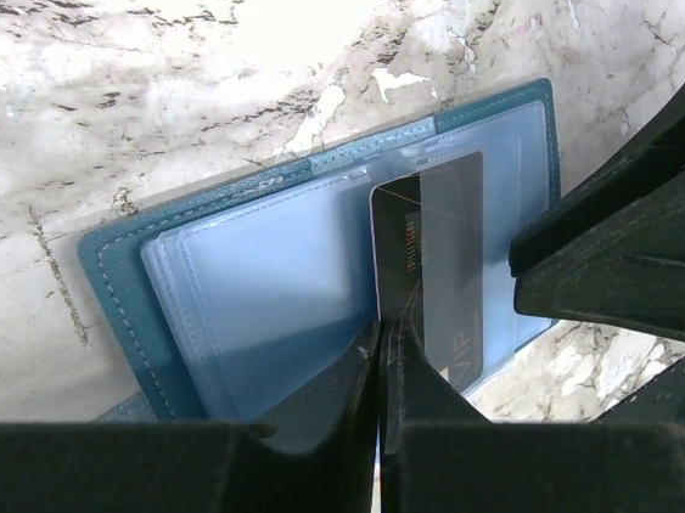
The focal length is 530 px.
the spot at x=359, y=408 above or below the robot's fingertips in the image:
below
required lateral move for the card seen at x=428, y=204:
right
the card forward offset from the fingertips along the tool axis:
0.03 m
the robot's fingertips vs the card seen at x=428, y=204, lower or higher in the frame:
lower
